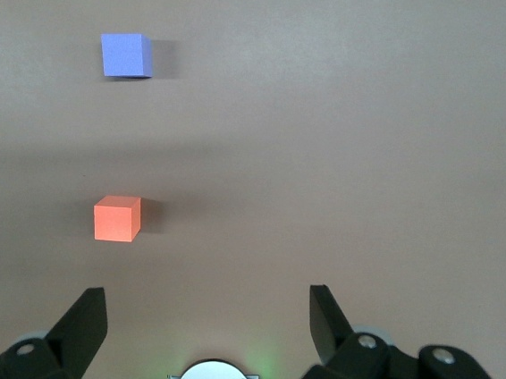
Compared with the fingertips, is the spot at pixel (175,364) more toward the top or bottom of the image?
The spot at pixel (175,364) is nearer the bottom of the image than the fingertips.
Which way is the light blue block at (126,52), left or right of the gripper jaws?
Relative to the end effector, the light blue block at (126,52) falls on the left.
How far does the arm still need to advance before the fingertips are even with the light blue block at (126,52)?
The axial distance from the jaws to the light blue block at (126,52) is 372 millimetres.
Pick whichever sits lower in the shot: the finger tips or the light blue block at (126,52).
In the shot, the finger tips appear lower than the light blue block at (126,52).
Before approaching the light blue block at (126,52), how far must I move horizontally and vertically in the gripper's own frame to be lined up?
In the gripper's frame, pointing the fingers straight at the light blue block at (126,52) calls for a shift of 141 millimetres left and 186 millimetres up.
